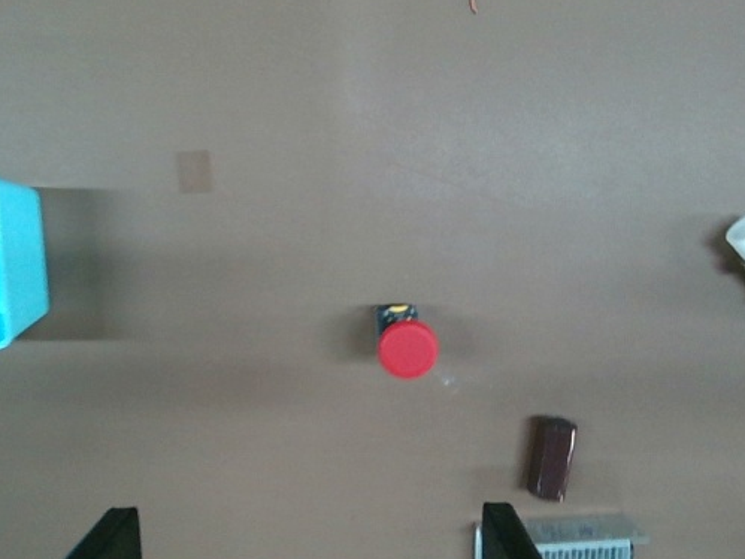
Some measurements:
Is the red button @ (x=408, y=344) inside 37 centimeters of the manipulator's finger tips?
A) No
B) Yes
B
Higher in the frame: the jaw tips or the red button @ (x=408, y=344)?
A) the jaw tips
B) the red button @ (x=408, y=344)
B
